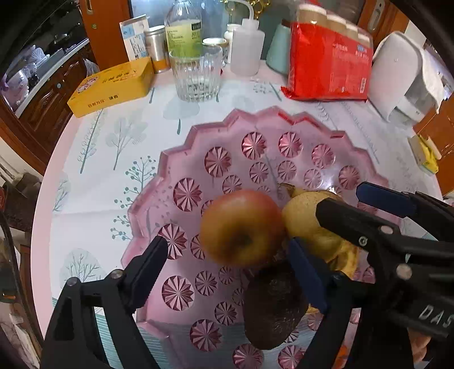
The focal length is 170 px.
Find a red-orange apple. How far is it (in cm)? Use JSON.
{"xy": [241, 227], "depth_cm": 11.9}
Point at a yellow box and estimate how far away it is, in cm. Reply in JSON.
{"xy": [113, 85], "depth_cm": 22.4}
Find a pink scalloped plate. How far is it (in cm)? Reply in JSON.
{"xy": [181, 158], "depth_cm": 14.5}
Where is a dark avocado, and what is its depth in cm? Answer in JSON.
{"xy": [273, 306], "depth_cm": 10.4}
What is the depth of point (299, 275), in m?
0.090
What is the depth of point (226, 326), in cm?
11.8
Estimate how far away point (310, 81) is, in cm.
24.0
